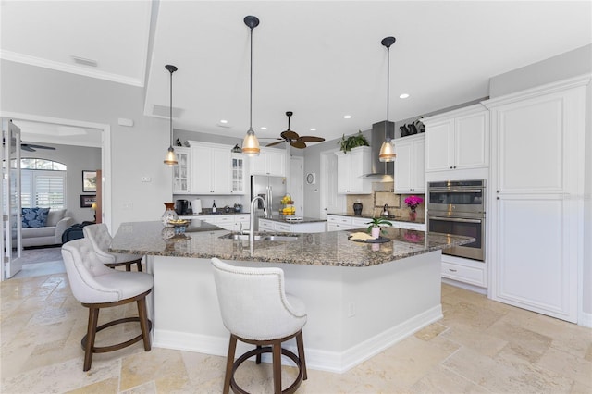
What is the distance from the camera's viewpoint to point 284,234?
8.45ft

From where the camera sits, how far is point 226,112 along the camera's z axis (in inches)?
173

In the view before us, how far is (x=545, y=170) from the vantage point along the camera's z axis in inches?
105

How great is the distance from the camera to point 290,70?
9.47 feet

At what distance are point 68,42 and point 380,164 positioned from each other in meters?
4.82

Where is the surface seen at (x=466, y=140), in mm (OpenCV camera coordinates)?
(2142, -714, 3367)

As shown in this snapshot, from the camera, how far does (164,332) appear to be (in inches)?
84.4

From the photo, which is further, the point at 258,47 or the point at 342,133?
the point at 342,133

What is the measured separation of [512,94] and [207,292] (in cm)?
357

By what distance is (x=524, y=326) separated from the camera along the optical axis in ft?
8.23

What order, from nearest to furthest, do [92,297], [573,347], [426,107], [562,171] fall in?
[92,297] < [573,347] < [562,171] < [426,107]

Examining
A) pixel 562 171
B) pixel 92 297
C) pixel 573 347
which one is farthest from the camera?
pixel 562 171

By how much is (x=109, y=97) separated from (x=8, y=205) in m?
2.08

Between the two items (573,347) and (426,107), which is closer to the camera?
(573,347)

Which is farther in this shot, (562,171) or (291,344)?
(562,171)

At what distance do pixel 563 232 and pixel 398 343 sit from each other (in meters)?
1.97

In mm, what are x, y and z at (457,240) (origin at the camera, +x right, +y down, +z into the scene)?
(1315, 358, 2186)

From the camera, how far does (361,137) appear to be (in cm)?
547

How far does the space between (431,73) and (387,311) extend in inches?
100

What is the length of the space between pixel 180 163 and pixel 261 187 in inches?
68.8

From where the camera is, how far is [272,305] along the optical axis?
1374mm

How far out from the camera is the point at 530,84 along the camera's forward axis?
9.25 feet

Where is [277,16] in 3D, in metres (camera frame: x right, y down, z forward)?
(-0.14, -1.36, 2.02)
